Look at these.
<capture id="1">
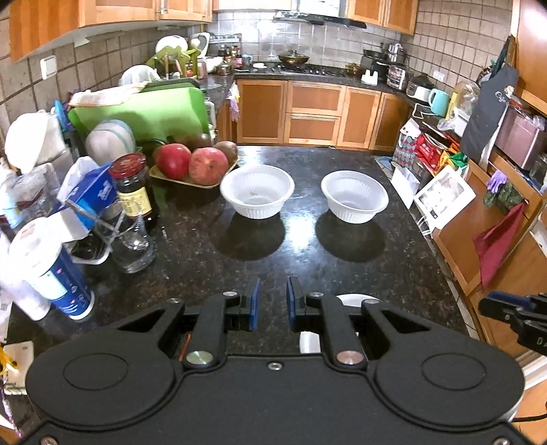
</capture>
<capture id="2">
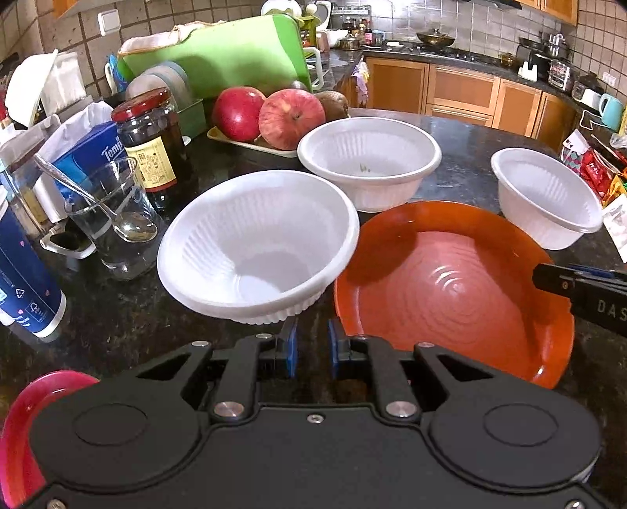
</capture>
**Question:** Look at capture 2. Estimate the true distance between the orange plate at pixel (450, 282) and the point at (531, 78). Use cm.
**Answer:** 268.3 centimetres.

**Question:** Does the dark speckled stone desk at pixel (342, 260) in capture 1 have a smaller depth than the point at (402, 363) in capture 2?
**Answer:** No.

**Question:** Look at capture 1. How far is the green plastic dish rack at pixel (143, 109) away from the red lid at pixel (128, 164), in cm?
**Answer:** 29.5 centimetres.

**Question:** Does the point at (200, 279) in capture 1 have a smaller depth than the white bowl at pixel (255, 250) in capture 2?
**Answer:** No.

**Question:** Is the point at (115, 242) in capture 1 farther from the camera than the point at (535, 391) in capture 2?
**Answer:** Yes.

